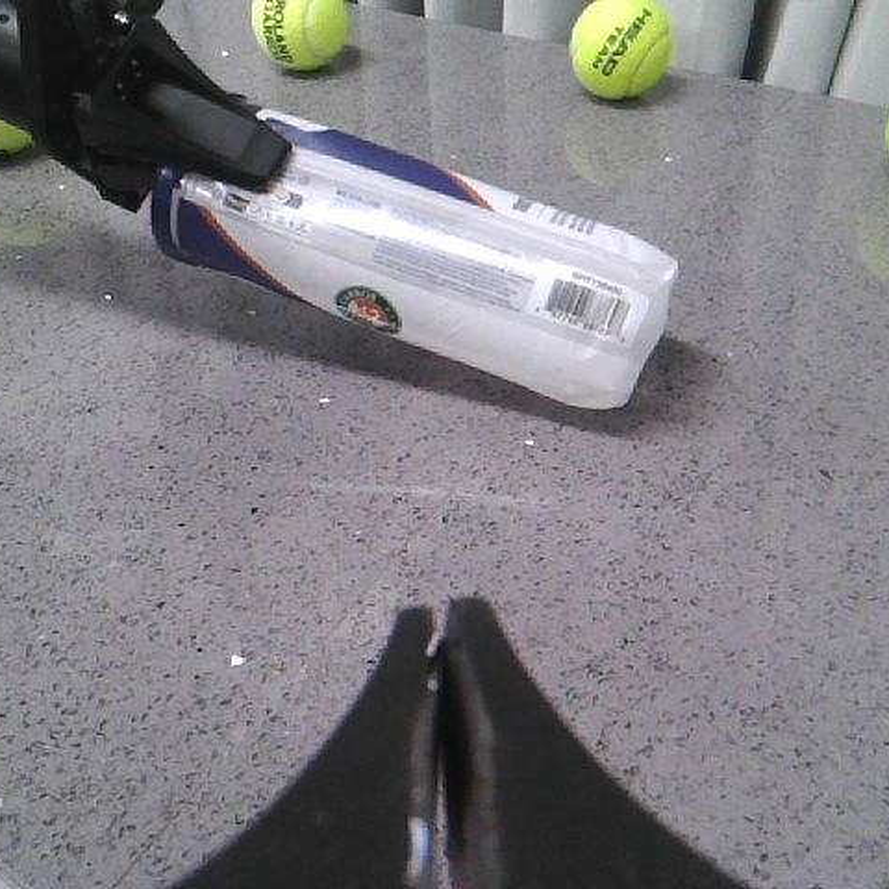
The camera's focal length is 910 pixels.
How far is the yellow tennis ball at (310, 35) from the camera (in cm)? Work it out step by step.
True span ≈ 6.4 cm
Opposite edges: (256, 35), (347, 35)
Span in the image = 347 - 256 = 91 px
Depth = focal length · true span / span in the image = 910 · 6.4 / 91 = 64.0 cm
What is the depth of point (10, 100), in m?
0.366
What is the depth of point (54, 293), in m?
0.471
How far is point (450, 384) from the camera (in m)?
0.411
